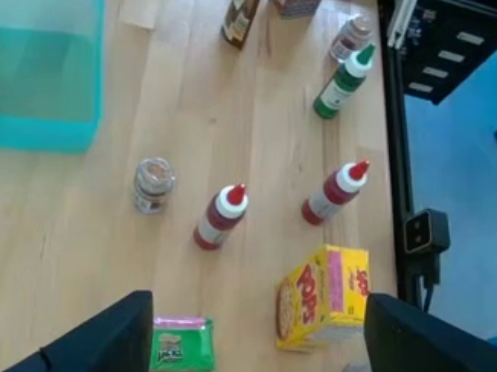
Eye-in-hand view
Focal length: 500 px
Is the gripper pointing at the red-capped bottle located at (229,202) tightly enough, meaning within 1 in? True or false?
false
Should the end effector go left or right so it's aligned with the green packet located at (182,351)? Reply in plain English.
The answer is left.
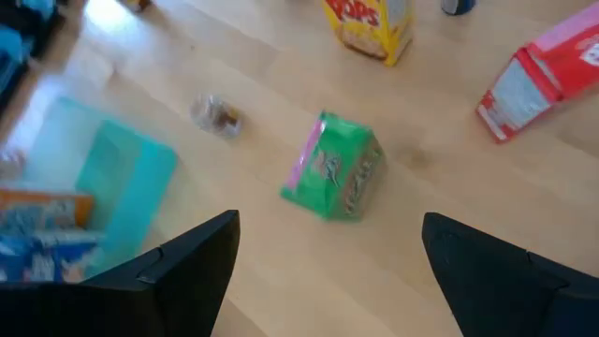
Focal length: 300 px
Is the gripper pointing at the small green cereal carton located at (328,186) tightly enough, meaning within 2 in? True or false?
true
